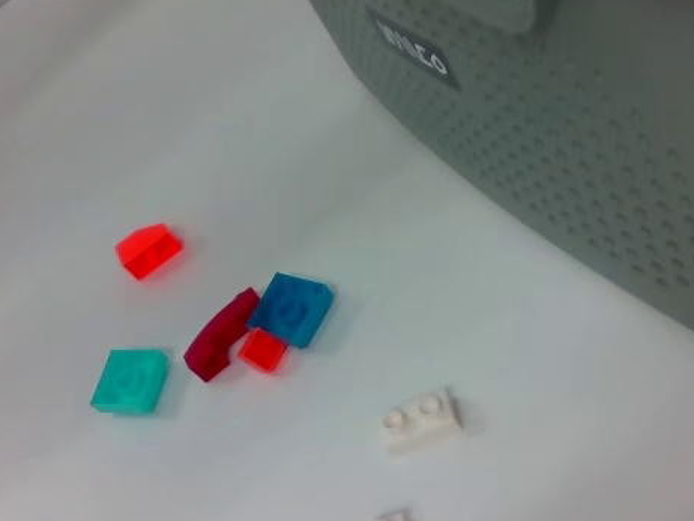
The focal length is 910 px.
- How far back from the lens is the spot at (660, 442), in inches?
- 13.1in
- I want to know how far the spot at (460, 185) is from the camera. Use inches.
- 17.4in
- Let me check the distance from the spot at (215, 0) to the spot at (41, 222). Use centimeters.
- 19.7cm
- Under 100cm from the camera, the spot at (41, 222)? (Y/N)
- Y
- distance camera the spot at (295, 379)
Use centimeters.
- 42.2cm
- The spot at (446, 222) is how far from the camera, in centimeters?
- 43.2cm
